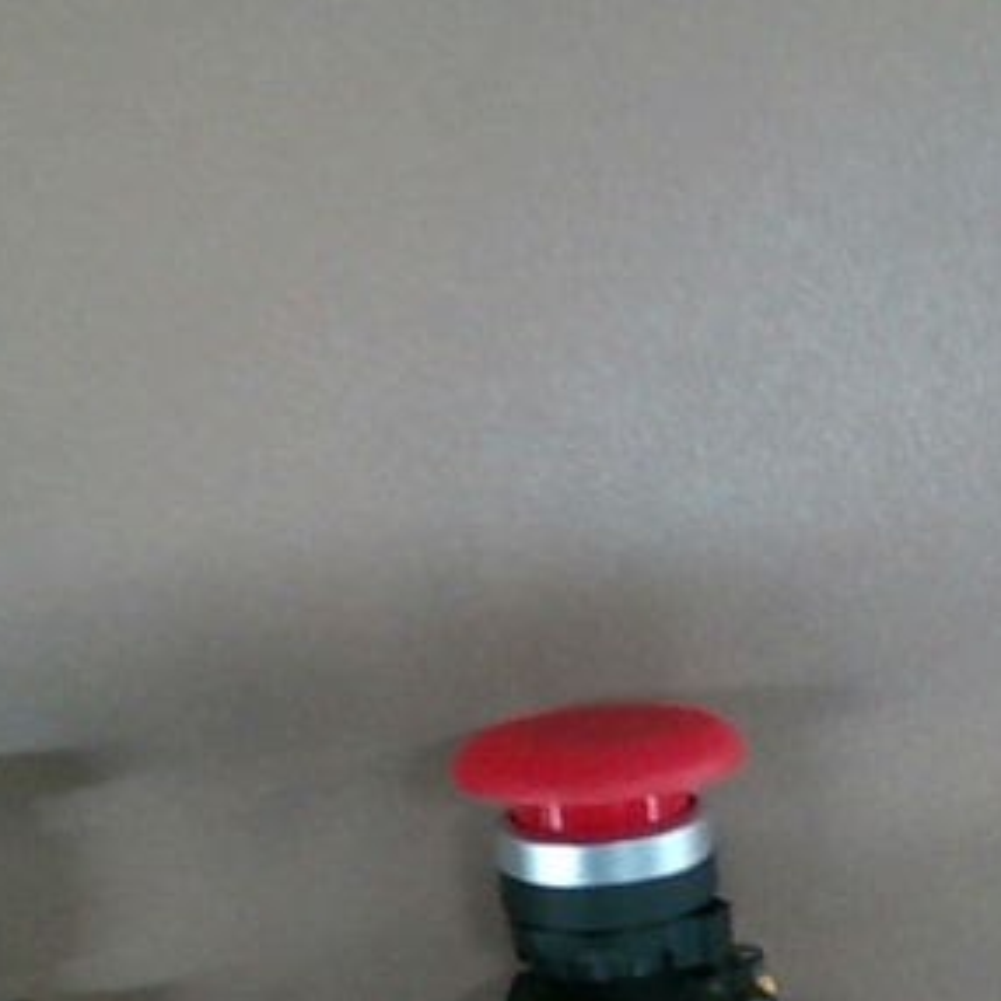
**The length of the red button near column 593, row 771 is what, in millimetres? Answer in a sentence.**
A ruler laid along the red button near column 593, row 771 would read about 36 mm.

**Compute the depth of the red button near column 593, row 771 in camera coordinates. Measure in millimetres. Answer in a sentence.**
Relative to the camera, the red button near column 593, row 771 sits at a depth of 178 mm.

